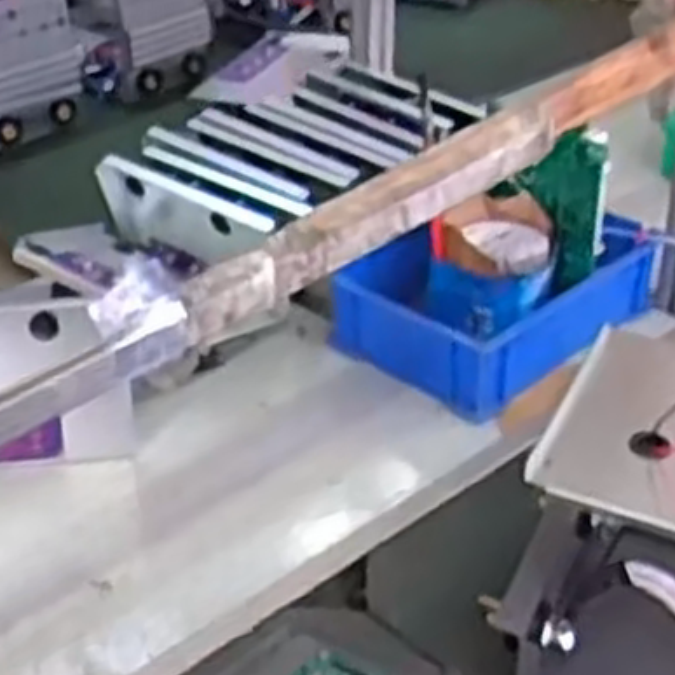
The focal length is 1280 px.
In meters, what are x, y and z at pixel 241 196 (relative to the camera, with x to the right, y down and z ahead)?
(-0.095, -0.140, 1.260)

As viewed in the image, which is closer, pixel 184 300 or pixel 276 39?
pixel 184 300

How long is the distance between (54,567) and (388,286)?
409 millimetres

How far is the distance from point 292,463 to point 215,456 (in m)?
0.069

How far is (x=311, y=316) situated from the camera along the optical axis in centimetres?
130.7

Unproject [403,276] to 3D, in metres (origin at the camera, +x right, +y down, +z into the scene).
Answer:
(0.062, -0.058, 1.217)

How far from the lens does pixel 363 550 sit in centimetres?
102.0

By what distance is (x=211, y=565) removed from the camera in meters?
1.011

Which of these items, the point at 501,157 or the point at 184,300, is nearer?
the point at 184,300

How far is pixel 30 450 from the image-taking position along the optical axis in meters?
1.118

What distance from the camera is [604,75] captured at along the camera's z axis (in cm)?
101.4

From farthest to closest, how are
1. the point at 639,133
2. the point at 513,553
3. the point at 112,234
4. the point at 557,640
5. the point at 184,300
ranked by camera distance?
the point at 639,133, the point at 112,234, the point at 513,553, the point at 557,640, the point at 184,300

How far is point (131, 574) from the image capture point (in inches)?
39.48

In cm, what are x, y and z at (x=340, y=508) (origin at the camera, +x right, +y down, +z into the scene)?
(0.2, 13.9, 106.6)

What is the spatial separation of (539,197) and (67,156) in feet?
2.311

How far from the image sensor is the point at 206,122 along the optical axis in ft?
4.604

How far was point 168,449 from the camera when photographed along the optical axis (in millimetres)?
1142

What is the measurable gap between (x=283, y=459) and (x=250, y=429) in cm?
5.3

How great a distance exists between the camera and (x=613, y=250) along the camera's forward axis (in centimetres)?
132.7

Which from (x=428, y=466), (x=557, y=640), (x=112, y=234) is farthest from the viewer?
(x=112, y=234)

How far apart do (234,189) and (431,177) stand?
0.416 meters

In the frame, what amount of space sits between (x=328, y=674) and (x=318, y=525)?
0.631 feet

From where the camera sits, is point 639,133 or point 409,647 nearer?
point 409,647
